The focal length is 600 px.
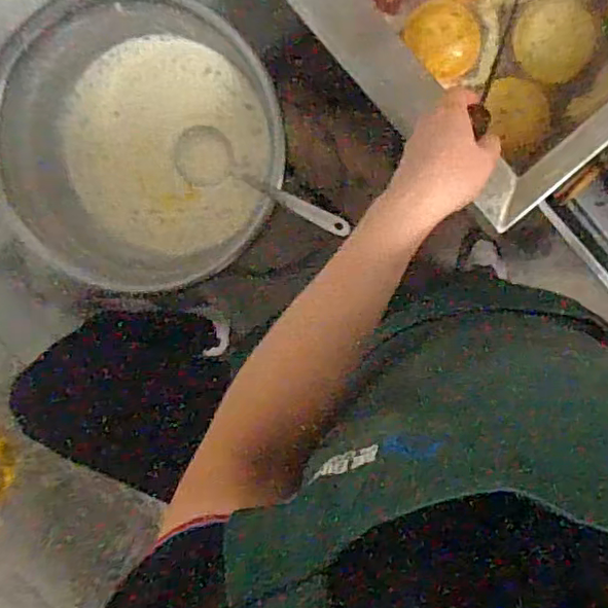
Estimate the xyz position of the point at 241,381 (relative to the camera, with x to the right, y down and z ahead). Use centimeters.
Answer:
(-3.5, 4.7, 38.3)

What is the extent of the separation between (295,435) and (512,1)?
19.66 inches

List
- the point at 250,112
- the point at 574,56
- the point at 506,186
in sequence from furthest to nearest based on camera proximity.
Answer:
the point at 250,112 → the point at 574,56 → the point at 506,186

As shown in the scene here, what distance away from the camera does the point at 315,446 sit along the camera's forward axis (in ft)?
1.205

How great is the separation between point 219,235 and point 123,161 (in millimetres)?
143

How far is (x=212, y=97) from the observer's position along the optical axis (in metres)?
0.705

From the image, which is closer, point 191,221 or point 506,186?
point 506,186

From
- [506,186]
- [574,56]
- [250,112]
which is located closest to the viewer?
[506,186]

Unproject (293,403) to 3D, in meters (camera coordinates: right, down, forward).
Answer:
(-0.003, 0.061, 0.376)

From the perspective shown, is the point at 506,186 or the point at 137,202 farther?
the point at 137,202

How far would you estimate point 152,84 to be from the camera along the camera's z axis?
71.6cm

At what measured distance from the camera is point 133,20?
704 millimetres

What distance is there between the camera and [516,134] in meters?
0.596

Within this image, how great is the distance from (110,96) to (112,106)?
12 mm

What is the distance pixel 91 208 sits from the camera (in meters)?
0.745

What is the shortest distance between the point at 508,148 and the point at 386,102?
0.556 feet

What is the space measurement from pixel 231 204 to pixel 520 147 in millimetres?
334

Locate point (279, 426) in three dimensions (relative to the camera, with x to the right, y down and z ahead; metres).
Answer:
(-0.012, 0.073, 0.370)

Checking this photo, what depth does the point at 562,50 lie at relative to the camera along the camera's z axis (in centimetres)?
57.9

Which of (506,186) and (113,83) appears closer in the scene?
(506,186)

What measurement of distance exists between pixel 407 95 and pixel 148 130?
345 millimetres

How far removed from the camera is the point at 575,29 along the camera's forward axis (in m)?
0.570

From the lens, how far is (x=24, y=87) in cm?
69.3
